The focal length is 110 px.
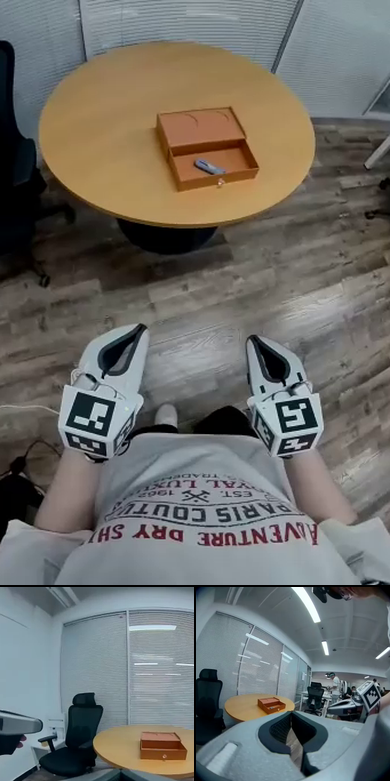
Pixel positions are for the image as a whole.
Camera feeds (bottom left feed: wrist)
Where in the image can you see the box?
(163, 747)

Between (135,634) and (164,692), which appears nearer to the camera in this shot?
(164,692)

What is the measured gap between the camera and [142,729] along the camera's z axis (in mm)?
971

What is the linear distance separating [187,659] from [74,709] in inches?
65.98

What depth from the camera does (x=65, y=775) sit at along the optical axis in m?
0.794

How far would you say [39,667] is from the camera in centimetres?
185.9

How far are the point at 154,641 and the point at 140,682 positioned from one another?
611 millimetres

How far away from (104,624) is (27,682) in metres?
1.400

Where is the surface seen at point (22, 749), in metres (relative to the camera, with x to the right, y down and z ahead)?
(-1.096, 0.821, 1.326)

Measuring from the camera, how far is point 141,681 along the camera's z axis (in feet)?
4.677

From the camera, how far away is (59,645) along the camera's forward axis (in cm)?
197.3

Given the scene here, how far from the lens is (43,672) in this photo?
6.287 ft

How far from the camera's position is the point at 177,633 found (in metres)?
1.326

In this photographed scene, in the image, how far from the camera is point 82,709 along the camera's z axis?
4.831ft

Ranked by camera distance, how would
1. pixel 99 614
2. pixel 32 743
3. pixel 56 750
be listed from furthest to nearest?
pixel 99 614
pixel 32 743
pixel 56 750

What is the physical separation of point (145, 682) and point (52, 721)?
155.7cm

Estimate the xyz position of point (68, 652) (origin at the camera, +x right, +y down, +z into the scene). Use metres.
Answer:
(-0.459, -0.521, 1.909)

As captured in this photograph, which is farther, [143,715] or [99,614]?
[99,614]
